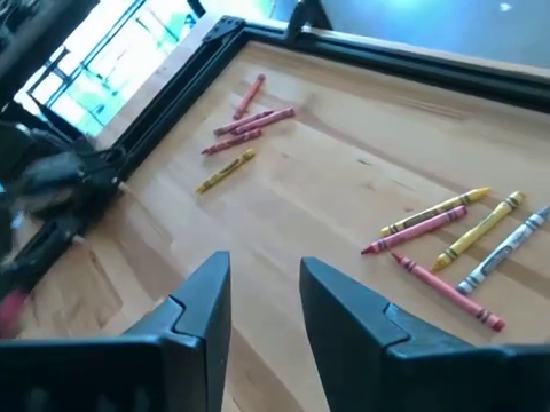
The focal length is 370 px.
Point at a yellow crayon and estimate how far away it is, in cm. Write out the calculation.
Position in the image: (509, 205)
Edges: (432, 270), (521, 193)
Span in the image = √((521 - 432)² + (270 - 193)²) = 118 px
Actual span ≈ 9.1 cm
Distance = focal length × actual span / span in the image = 370 × 9.1 / 118 = 28.5 cm
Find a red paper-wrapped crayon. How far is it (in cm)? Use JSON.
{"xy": [234, 142], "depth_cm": 49.8}
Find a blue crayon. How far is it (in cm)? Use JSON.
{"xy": [513, 240], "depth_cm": 27.3}
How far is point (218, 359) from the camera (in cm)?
7.9
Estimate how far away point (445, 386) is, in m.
0.045
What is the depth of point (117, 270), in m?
0.498
